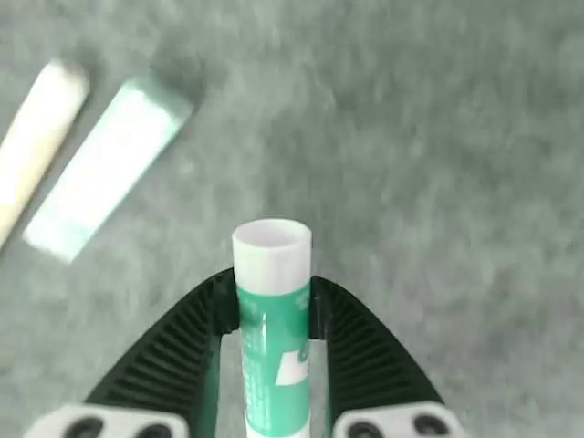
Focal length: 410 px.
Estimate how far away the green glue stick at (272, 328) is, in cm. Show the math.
Physical span ≈ 2.0 cm
Edges: (240, 328), (308, 328)
Span in the image = 308 - 240 = 68 px
Depth = focal length · physical span / span in the image = 410 · 2.0 / 68 = 12.1 cm
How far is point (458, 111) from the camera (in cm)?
12.1
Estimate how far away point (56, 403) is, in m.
0.210
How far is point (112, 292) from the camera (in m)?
0.167
